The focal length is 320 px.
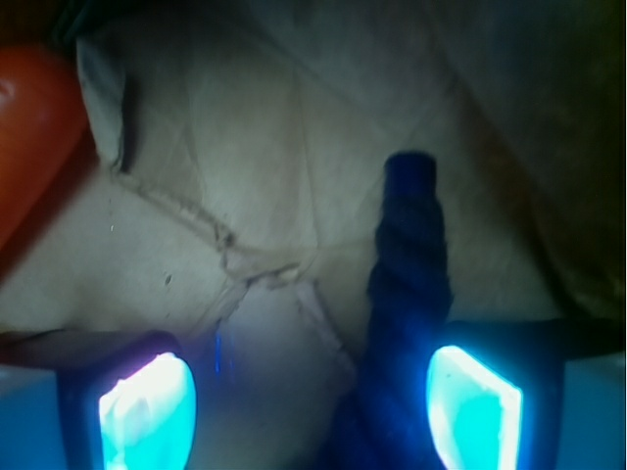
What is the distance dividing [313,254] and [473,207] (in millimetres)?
44

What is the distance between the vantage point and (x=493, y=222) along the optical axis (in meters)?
0.084

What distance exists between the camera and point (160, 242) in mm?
84

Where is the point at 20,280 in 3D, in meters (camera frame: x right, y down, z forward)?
(-0.075, 0.011, 0.082)

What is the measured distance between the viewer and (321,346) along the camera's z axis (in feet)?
0.266

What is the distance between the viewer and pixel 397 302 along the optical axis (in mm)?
68

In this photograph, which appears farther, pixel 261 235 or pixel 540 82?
pixel 261 235

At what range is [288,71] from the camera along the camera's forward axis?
86 mm

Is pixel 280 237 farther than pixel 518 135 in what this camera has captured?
Yes

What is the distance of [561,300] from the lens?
0.081 m

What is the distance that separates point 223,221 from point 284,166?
0.84 inches

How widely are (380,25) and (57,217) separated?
0.317 ft

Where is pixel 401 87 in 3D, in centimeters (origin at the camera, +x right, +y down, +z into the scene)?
(2.7, -3.9, 8.2)

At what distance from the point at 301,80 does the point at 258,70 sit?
0.039ft

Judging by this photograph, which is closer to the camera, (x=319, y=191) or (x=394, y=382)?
(x=394, y=382)

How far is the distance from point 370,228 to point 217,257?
4.1 centimetres

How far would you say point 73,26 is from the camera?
68 mm

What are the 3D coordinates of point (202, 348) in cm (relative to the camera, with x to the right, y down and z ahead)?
(-2.4, 2.7, 8.1)

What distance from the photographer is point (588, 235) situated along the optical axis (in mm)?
59

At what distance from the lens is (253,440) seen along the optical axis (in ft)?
0.258
